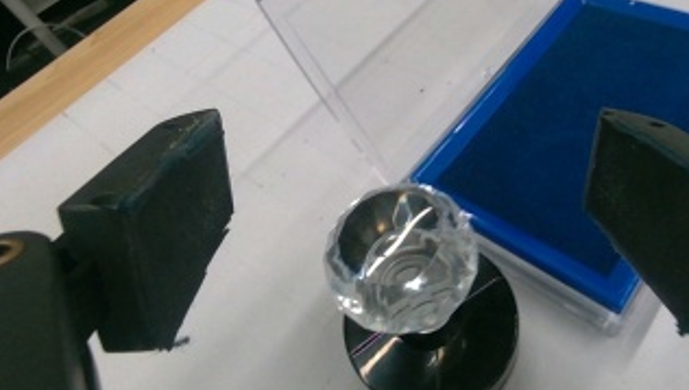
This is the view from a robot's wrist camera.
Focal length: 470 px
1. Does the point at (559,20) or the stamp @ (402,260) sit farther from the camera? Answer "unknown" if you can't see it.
point at (559,20)
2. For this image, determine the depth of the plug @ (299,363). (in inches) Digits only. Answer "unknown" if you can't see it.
unknown
